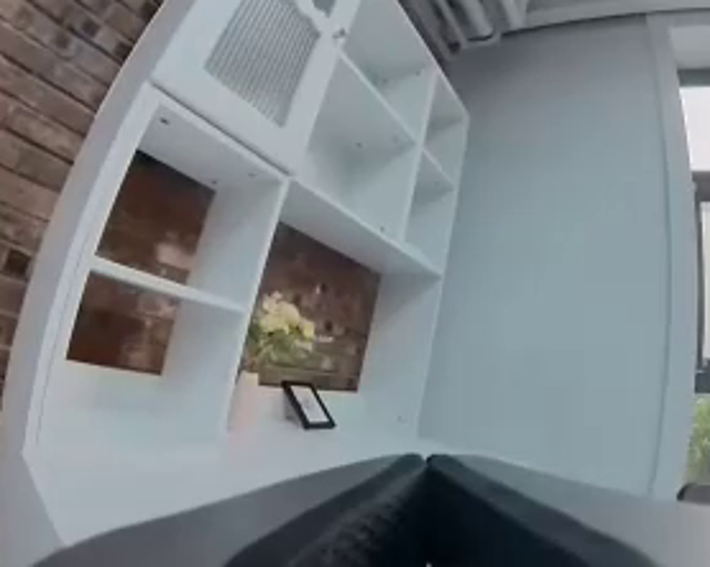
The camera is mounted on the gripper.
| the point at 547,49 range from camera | 151.8 centimeters |
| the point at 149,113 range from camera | 48.0 centimeters |
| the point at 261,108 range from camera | 61.5 centimeters |
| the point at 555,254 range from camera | 127.7 centimeters |
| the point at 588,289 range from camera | 118.0 centimeters |
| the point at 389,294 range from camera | 130.9 centimeters |
